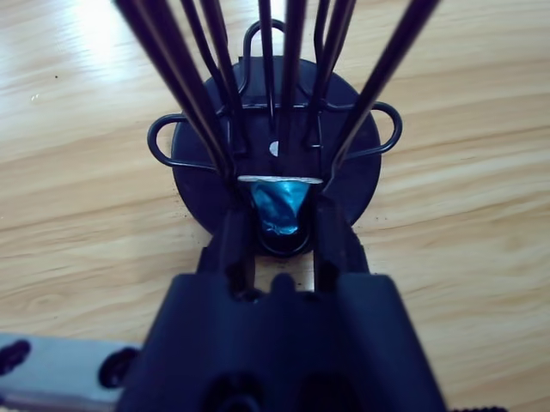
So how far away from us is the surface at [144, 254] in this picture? About 0.136 meters.
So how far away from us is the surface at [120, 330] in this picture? About 0.131 meters.
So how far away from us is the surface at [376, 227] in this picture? About 0.137 meters.
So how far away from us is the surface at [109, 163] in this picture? About 0.142 meters.
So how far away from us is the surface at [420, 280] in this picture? About 0.134 meters.
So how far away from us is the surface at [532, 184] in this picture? About 0.140 meters.
